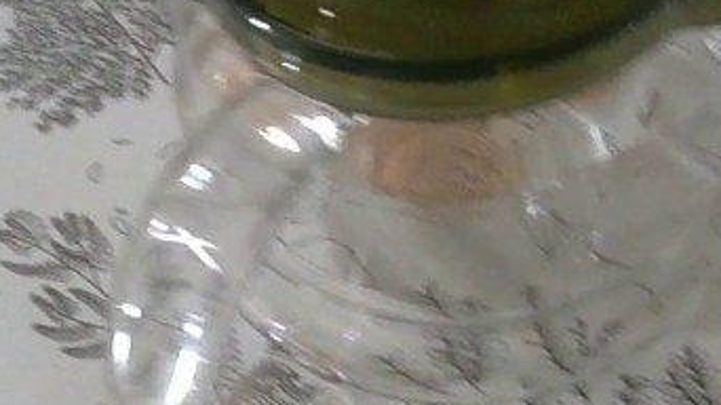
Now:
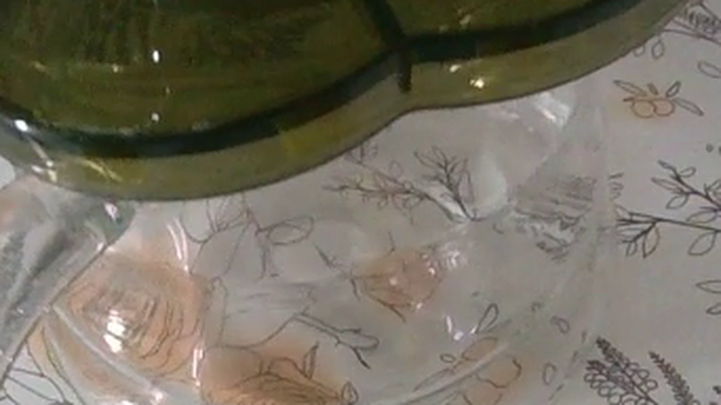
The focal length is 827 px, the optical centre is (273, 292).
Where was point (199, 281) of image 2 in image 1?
hidden
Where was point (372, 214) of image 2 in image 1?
hidden
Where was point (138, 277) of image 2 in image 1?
hidden
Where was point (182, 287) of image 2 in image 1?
hidden
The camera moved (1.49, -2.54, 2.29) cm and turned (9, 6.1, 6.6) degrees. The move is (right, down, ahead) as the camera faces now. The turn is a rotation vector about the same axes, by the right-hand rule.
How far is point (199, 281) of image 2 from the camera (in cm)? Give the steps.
Same point in image 1: hidden, so can't triangulate
Depth ~ 17.6 cm
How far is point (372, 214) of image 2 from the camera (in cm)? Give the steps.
Same point in image 1: hidden, so can't triangulate
Depth ~ 17.7 cm
